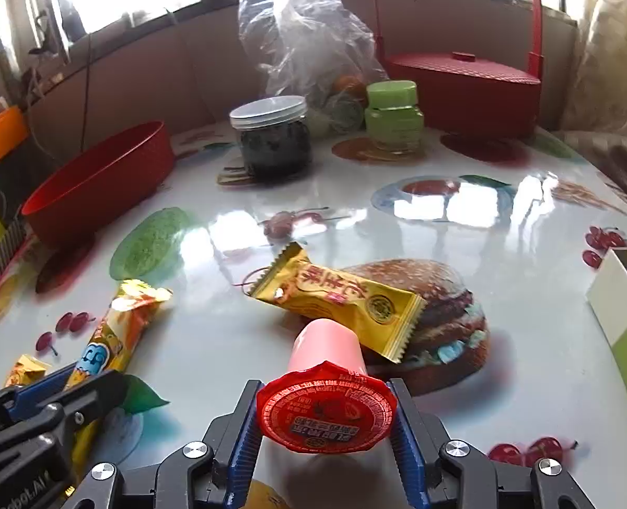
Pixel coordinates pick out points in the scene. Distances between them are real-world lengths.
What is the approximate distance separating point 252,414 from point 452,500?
0.066 meters

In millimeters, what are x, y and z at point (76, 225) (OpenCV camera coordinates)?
(-243, -40, 266)

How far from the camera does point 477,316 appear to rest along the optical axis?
0.143m

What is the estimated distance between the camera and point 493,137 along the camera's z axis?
0.311m

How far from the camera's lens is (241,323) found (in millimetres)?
162

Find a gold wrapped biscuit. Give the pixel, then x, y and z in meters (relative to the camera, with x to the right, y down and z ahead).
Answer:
[339, 304], at (0.011, 0.022, 0.138)

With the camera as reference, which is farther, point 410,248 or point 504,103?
point 504,103

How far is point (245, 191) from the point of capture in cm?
26.9

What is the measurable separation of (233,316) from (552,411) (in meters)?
0.165

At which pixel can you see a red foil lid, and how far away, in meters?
(326,393), 0.093 meters

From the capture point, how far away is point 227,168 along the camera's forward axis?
31.9 centimetres

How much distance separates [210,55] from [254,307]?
46.2 centimetres

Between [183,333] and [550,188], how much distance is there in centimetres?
30.5

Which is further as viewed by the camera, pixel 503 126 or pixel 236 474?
pixel 503 126

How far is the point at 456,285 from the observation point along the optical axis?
15.9 cm

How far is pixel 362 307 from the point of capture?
13.7 centimetres

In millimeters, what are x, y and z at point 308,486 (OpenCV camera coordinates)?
(-3, 85, 96)

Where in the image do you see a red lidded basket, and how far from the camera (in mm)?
[465, 85], 285 mm

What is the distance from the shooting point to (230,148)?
0.368 m

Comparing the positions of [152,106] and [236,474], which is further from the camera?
[152,106]
